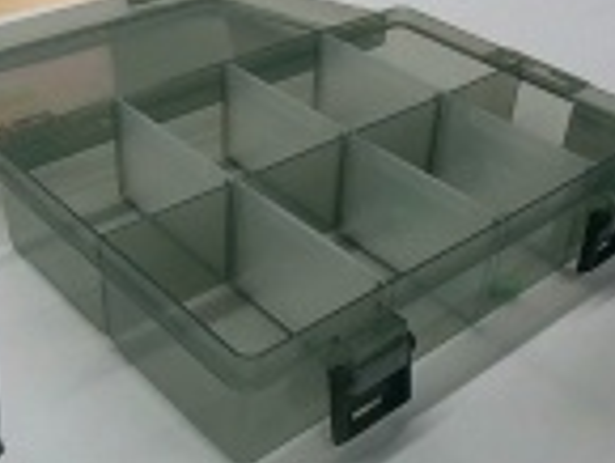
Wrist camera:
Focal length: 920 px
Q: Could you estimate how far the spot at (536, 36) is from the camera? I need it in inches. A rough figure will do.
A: around 19 inches
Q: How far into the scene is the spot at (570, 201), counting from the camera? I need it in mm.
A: around 288 millimetres
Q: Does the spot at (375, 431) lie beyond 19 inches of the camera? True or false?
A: false
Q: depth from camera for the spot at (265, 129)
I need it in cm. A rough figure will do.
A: around 34 centimetres
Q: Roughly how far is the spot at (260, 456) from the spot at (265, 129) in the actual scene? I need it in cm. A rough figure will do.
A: around 13 centimetres
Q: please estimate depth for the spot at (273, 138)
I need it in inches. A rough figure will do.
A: around 13 inches
